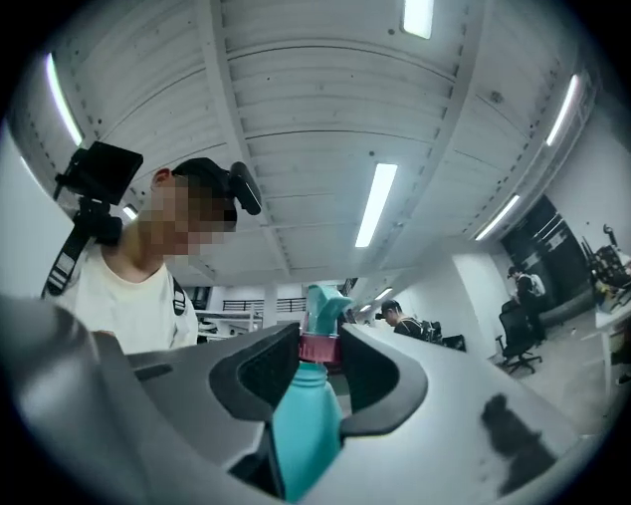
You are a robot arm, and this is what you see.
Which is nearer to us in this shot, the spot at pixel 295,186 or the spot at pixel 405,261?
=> The spot at pixel 295,186 is nearer.
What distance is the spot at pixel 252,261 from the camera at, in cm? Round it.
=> The camera is 312 cm from the spot at pixel 252,261.
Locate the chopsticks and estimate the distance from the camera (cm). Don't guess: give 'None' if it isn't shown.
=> None
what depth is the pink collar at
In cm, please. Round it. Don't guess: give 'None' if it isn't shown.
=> I'd estimate 9 cm.
